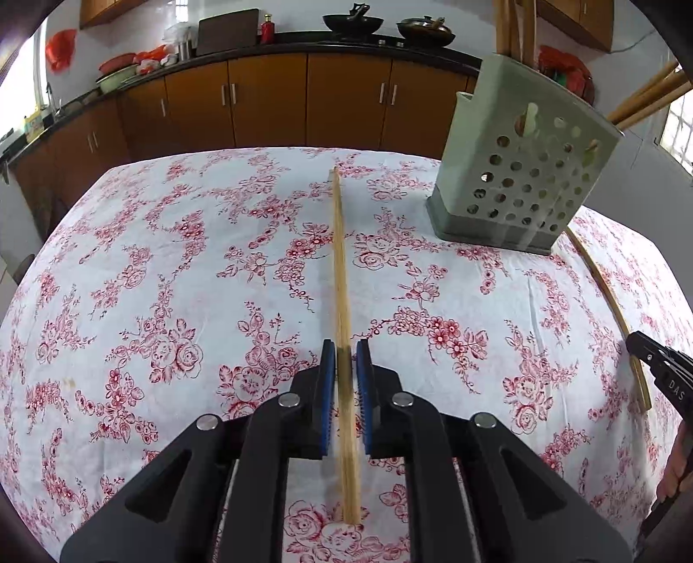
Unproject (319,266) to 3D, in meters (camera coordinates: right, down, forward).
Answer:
(-0.016, -0.009, 0.163)

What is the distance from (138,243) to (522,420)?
0.943ft

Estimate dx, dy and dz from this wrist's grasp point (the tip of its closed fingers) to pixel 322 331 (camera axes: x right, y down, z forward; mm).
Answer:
(-12, -9, 5)

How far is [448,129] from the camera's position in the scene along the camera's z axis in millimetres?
1109

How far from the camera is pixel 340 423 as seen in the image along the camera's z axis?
4.20 inches

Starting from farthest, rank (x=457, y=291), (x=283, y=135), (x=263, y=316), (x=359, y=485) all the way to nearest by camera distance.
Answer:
(x=283, y=135), (x=457, y=291), (x=263, y=316), (x=359, y=485)

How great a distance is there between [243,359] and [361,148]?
1.31m

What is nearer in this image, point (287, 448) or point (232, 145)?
point (287, 448)

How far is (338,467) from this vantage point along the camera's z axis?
9.4cm

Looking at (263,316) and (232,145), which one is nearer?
(263,316)

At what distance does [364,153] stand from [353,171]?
0.04m

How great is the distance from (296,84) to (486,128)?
1188 mm

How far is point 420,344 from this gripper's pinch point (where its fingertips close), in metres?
0.04

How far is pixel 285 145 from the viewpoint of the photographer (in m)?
1.20

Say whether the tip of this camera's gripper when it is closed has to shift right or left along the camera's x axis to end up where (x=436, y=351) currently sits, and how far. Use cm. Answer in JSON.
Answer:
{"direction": "right", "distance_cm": 4.8}

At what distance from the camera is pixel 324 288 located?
0.15 m

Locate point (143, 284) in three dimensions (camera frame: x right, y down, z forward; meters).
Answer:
(-0.136, 0.002, 0.142)

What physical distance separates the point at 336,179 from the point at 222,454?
223mm

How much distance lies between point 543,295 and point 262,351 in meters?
0.20

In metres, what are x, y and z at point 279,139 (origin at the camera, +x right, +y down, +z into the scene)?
(-0.332, -0.706, 1.171)

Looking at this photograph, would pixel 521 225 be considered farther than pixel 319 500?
Yes

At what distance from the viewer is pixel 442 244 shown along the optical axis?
7.38 inches

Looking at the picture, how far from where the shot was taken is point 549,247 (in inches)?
7.66

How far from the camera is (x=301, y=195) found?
8.23 inches

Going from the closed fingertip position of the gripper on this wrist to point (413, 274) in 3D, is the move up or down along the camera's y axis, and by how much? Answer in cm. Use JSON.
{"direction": "up", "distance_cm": 3.9}

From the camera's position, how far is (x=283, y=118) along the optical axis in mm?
1079

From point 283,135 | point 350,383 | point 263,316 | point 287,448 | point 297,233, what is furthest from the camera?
point 283,135
